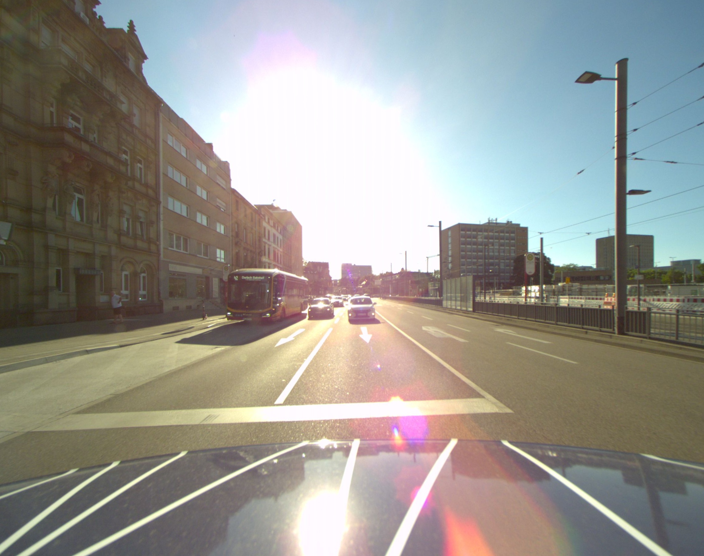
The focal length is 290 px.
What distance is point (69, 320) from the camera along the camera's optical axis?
15.6 meters

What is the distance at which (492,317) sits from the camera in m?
17.3

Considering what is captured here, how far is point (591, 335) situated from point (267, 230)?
50201 millimetres

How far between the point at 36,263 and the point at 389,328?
17.7 metres

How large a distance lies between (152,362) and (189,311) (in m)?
21.8

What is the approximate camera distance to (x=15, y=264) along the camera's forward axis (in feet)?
45.3

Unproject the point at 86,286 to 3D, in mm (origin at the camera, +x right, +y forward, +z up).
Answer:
(-15690, 17349, -529)

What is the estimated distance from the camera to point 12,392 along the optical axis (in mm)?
5229

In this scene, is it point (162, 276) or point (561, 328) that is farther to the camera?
point (162, 276)

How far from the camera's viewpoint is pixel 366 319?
18.0 metres

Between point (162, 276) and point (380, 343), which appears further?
point (162, 276)

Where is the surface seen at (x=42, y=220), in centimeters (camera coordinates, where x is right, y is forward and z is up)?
(-1543, 1487, 280)

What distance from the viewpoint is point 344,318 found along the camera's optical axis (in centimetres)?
1995

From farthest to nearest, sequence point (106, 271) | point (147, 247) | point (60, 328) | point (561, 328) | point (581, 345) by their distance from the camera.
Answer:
point (147, 247)
point (106, 271)
point (60, 328)
point (561, 328)
point (581, 345)

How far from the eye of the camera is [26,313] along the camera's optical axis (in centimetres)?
1382

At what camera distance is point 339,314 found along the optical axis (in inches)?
970

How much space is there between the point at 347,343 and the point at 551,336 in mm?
8597

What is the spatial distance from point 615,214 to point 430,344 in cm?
727

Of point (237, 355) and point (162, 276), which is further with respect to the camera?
point (162, 276)

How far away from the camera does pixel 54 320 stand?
48.8 ft

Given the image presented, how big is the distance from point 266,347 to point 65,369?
4.85 metres

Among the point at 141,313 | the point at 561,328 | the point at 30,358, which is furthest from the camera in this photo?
the point at 141,313

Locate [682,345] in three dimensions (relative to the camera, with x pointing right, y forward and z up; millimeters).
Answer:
(9772, 8223, -2007)
